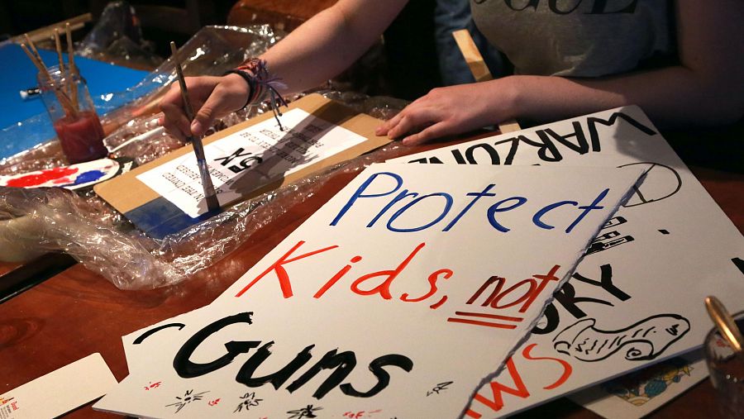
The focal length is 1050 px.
(1) Width of the wooden stick located at (479, 69) greater than 0.03ft? Yes or no?
Solution: Yes
(2) The glass cup located at (73, 115) is how far from the camera? Roughly is fine. Answer in a sentence.
Solution: The depth is 4ft.
